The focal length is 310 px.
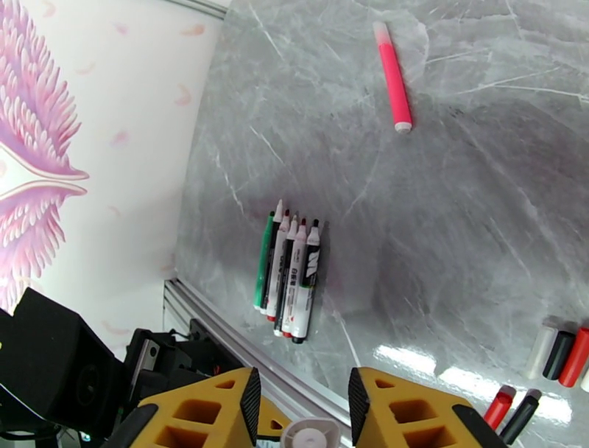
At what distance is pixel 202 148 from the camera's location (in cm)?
60.4

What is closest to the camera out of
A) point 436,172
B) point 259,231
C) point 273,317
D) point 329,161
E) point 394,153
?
point 436,172

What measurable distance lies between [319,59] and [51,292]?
2.428 ft

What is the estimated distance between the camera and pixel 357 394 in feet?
0.254

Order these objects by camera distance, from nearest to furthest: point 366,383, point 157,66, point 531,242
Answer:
point 366,383
point 531,242
point 157,66

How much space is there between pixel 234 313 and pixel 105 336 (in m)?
0.467

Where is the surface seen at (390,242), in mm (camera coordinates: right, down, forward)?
(75, 15, 258)

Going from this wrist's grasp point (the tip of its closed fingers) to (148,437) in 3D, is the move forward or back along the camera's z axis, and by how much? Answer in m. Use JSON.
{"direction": "back", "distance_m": 0.043}

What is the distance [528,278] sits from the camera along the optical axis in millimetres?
165

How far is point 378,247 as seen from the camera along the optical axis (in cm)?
26.8

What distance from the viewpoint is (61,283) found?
54.8 cm

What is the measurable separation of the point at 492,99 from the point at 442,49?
0.071 m

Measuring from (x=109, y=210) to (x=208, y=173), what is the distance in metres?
0.283

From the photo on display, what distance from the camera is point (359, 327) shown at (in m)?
0.274

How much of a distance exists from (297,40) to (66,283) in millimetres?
700

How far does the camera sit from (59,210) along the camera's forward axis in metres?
0.532

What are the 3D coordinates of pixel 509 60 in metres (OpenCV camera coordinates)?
(0.164, -0.131, 0.174)

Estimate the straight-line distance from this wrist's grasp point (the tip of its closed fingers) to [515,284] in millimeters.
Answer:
166

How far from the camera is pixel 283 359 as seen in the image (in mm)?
352

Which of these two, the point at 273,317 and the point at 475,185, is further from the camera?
the point at 273,317

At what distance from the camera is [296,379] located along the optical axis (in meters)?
0.333

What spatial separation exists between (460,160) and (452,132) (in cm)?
2.5

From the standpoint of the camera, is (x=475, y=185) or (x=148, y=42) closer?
(x=475, y=185)

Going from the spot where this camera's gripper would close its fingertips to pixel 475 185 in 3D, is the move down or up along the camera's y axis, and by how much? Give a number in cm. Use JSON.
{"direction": "up", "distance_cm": 7.8}

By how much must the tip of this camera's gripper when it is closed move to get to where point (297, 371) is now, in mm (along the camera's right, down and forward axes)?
(-8, 119, 242)

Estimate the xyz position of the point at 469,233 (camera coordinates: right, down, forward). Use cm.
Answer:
(12.3, 0.6, 20.5)

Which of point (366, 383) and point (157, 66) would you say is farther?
point (157, 66)
